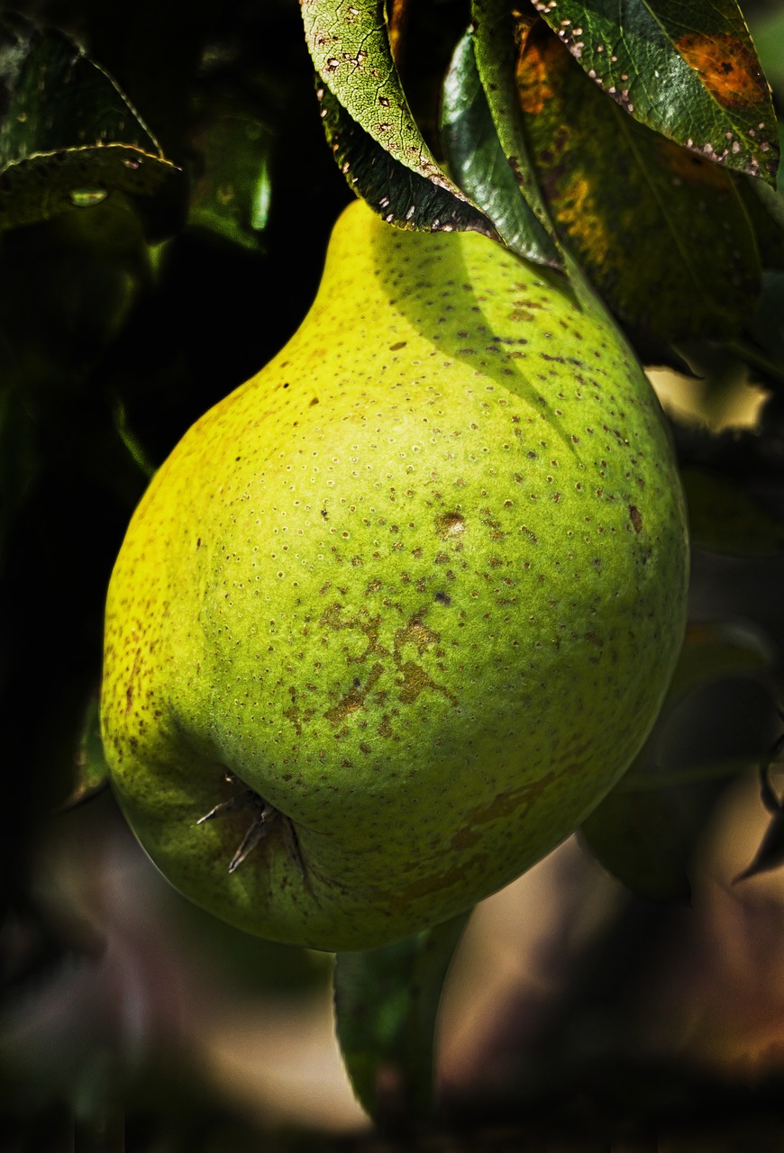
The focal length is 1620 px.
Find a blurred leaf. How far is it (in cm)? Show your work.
Position in the image: (635, 204)
Edge pixels: (520, 57), (733, 331)
Span in the image = √((733 − 520)² + (331 − 57)²) = 347 px
Real span ≈ 4.6 cm
Distance from the camera = focal length × real span ÷ span in the image = 1620 × 4.6 ÷ 347 = 21.5 cm
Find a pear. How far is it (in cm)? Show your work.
Position in the image: (396, 598)
Edge pixels: (251, 927), (540, 270)
Span in the image = √((540 − 251)² + (927 − 270)²) = 718 px
Real span ≈ 8.3 cm
Distance from the camera = focal length × real span ÷ span in the image = 1620 × 8.3 ÷ 718 = 18.7 cm
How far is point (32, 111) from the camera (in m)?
0.213
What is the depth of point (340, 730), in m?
0.182
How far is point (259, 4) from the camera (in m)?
0.230
